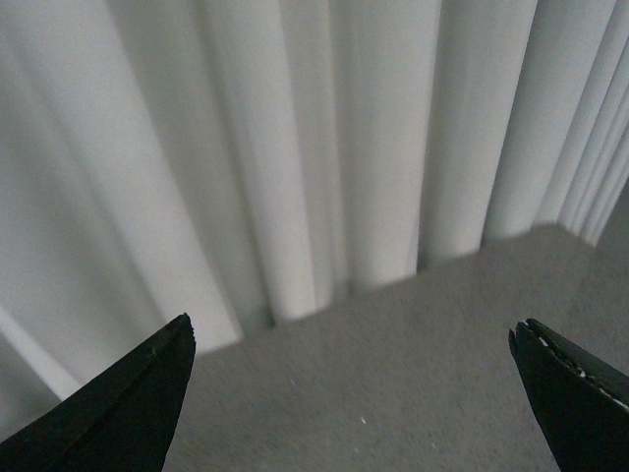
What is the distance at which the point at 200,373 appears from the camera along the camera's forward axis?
0.530m

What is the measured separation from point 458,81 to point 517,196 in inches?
9.41

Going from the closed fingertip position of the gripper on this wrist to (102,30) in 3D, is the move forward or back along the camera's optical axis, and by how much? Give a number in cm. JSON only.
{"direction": "forward", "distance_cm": 20.1}

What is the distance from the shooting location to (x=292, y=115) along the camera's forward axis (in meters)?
0.400

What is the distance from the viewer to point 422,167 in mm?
506

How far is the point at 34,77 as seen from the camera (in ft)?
1.049

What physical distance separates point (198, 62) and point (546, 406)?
0.392 m

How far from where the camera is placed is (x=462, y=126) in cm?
50.7

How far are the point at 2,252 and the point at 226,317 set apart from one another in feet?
0.856

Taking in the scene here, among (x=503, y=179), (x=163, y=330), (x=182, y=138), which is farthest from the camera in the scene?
(x=503, y=179)

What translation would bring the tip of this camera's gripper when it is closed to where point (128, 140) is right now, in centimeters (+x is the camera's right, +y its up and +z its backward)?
(-17.8, 11.4, -25.4)

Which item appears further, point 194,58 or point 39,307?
point 39,307

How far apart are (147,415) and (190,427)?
451mm

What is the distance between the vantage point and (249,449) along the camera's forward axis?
442 millimetres

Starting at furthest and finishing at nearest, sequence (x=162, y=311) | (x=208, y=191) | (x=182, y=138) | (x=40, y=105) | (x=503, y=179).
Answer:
(x=503, y=179), (x=162, y=311), (x=208, y=191), (x=182, y=138), (x=40, y=105)

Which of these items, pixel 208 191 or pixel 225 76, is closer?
pixel 225 76

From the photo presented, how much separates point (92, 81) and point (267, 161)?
17.9cm

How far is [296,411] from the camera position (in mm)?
473

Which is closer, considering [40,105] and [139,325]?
[40,105]

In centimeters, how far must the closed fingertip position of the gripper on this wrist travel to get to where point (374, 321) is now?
49.0

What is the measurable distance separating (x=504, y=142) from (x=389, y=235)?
0.215 meters

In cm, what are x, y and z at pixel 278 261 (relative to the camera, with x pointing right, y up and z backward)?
(-4.9, -2.8, -53.4)

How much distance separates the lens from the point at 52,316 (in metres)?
0.428

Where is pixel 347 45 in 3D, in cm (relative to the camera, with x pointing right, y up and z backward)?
(3.4, 20.6, -41.0)

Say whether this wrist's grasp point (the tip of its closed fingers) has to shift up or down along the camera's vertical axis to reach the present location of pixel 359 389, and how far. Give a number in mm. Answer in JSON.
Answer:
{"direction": "down", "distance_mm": 164}

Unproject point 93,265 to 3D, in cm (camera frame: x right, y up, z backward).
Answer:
(-25.5, -2.8, -44.8)

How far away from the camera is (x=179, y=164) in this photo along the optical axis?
15.58 inches
